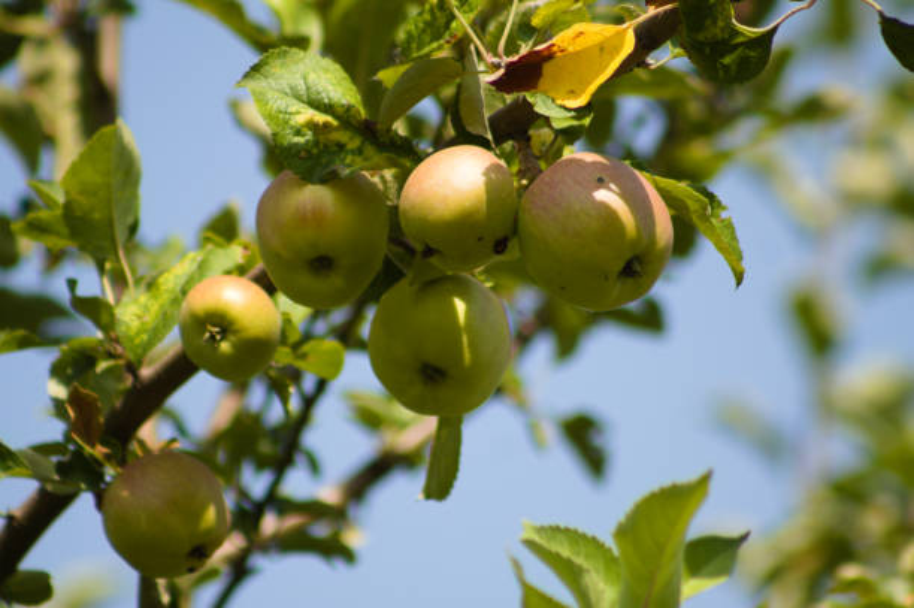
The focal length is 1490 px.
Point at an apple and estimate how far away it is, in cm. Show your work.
Position in the image: (593, 232)
Endpoints: (539, 175), (648, 290)
Size in the image = √((648 - 539)² + (290 - 175)²) = 158 px
Real size ≈ 6.2 cm
Distance = focal length × real size / size in the image = 1490 × 6.2 / 158 = 58.5 cm
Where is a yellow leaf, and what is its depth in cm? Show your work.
Position in the image: (569, 63)
Endpoints: (495, 87), (633, 41)
Size in the image = √((633 - 495)² + (87 - 41)²) = 145 px
Real size ≈ 5.8 cm
Distance = focal length × real size / size in the image = 1490 × 5.8 / 145 = 59.6 cm
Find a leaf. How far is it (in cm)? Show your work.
Position in the image: (318, 117)
Endpoints: (254, 64), (384, 168)
Size in the image = √((384 - 254)² + (168 - 64)²) = 166 px
Real size ≈ 6.8 cm
Distance = focal length × real size / size in the image = 1490 × 6.8 / 166 = 61.0 cm
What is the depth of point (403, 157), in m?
0.623
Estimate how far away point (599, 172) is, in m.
0.590
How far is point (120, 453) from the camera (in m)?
0.702
